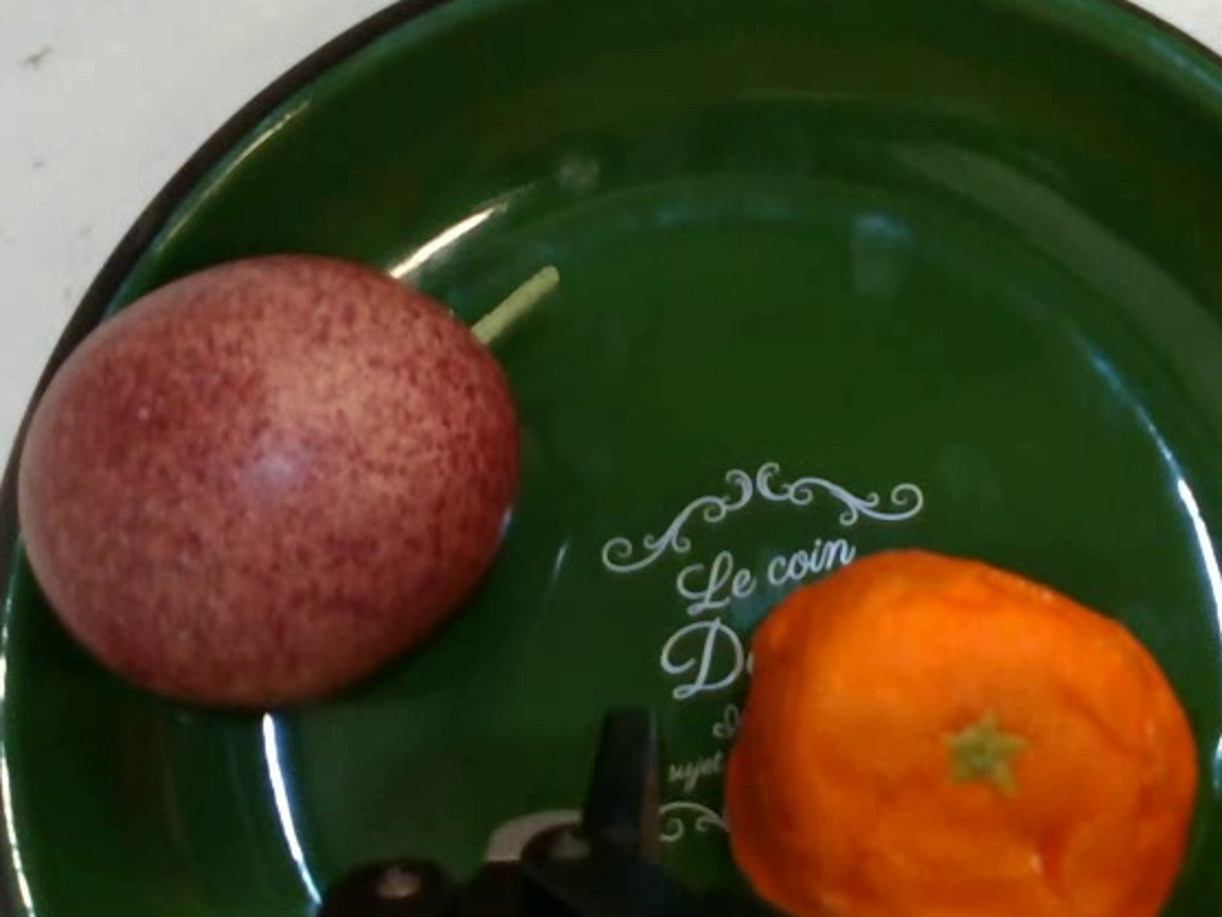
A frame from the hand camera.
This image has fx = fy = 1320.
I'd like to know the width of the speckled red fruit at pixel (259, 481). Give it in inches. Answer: Around 2.6 in.
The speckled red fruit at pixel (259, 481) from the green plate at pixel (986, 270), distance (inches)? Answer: Around 5.0 in.
